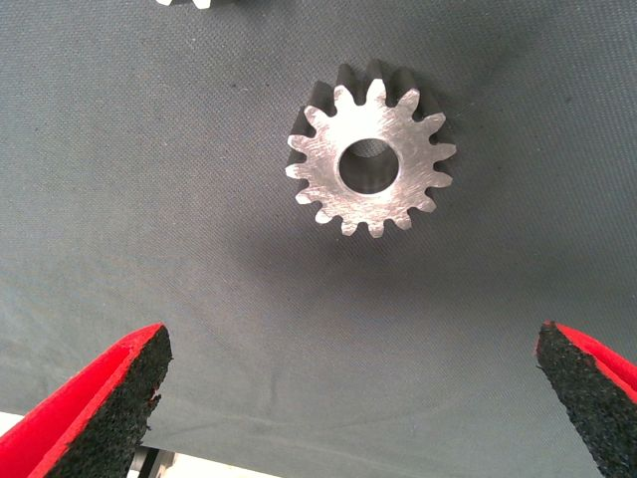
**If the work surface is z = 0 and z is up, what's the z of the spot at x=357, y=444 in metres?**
Its height is 0.000 meters.

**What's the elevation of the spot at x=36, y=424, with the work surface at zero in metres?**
It's 0.084 meters up.

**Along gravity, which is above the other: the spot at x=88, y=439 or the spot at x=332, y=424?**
The spot at x=88, y=439 is higher.

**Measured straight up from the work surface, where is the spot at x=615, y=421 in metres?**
Its height is 0.071 meters.

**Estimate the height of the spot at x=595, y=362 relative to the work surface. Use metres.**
Its height is 0.061 meters.

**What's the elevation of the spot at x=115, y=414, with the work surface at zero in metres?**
It's 0.077 meters up.

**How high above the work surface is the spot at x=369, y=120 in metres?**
It's 0.025 meters up.

